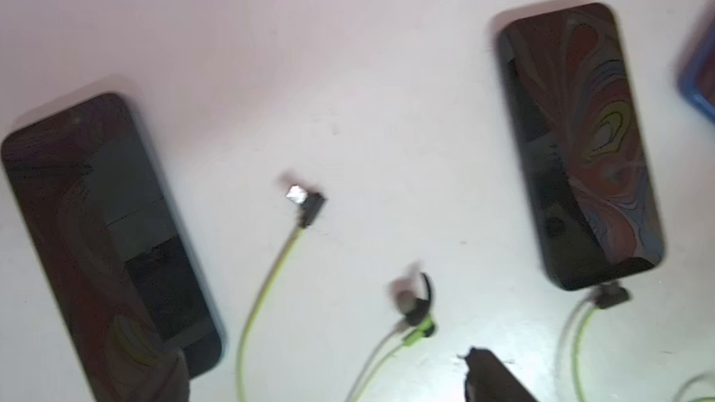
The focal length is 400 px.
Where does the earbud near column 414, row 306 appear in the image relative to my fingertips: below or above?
Above.

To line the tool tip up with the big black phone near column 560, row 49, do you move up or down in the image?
Up.

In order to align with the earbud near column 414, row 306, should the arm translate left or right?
Right.

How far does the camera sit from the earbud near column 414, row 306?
21.5cm.

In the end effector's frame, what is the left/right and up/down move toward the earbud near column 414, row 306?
4.8cm to the right / 7.9cm down.

